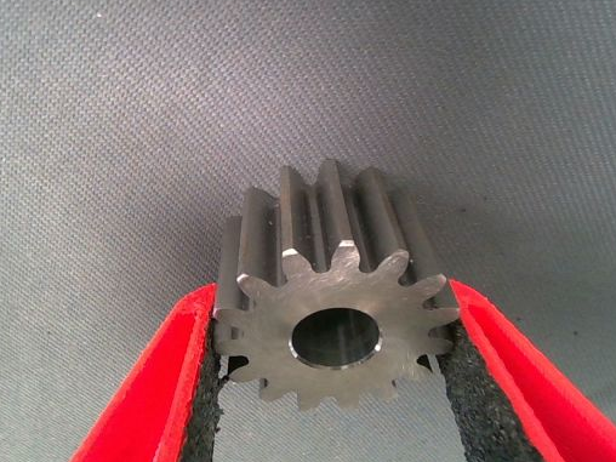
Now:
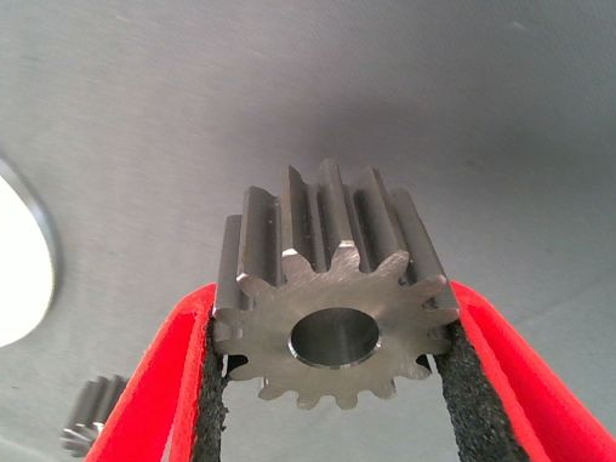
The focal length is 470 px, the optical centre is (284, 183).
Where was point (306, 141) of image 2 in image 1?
[189, 165]
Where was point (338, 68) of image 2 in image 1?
[235, 37]
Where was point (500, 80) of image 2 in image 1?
[510, 63]
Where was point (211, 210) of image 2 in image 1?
[47, 275]
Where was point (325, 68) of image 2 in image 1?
[211, 36]
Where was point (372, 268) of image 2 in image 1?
on the gripper
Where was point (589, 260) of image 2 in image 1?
out of view
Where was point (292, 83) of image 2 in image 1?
[156, 63]
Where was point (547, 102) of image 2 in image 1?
[583, 101]
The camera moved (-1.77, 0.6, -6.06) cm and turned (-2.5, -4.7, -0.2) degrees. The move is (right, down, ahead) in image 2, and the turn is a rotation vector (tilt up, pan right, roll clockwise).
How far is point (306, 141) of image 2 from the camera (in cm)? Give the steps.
Same point in image 1: (189, 165)
Lens distortion: small
Corrected for the turn = (189, 165) rotated by (2.5, 4.7, 0.2) degrees = (228, 145)
Disparity in x = 228 - 306 = -78 px
Pixels from centre = 228 - 284 = -56 px
Depth = (focal length × move right - pixels from centre × move ahead) / disparity = (470 × (-1.77) - (-56) × (-6.06)) / (-78) = (-831.9 - 339.36) / (-78) = -1171.26 / (-78) = 15.0 cm
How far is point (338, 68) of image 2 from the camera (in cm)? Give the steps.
Same point in image 1: (235, 37)
Lens distortion: small
Corrected for the turn = (235, 37) rotated by (2.5, 4.7, 0.2) degrees = (274, 15)
Disparity in x = 274 - 338 = -64 px
Pixels from centre = 274 - 284 = -10 px
Depth = (focal length × move right - pixels from centre × move ahead) / disparity = (470 × (-1.77) - (-10) × (-6.06)) / (-64) = (-831.9 - 60.6) / (-64) = -892.5 / (-64) = 13.9 cm
